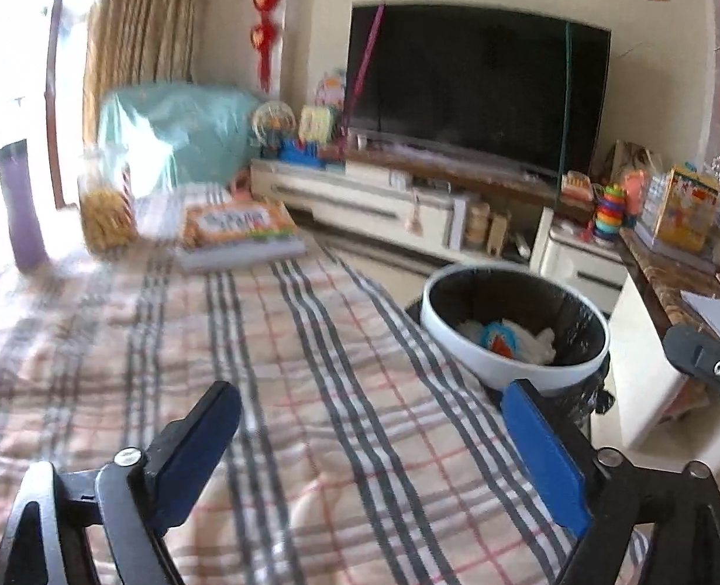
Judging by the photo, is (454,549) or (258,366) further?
(258,366)

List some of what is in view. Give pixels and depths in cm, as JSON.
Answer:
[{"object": "plaid cloth", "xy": [269, 368], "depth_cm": 28.1}]

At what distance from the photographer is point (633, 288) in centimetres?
84.6

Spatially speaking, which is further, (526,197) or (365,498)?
(526,197)

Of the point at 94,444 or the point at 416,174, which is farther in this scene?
the point at 416,174

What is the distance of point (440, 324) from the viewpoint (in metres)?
0.304

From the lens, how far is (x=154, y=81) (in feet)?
6.573

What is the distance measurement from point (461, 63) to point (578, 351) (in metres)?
1.415

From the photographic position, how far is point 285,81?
190.7 cm

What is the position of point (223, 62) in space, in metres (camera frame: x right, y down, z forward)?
(-1.016, -1.674, 2.124)

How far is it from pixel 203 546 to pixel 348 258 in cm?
150.1

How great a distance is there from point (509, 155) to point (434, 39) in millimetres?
623

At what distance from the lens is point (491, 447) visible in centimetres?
21.9

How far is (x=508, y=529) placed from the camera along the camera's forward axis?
16.7cm

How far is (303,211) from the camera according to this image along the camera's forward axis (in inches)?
72.43

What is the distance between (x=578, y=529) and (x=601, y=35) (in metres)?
1.655

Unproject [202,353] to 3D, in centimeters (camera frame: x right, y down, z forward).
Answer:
(-13.2, 5.2, 28.1)

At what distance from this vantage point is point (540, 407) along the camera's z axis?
85 mm
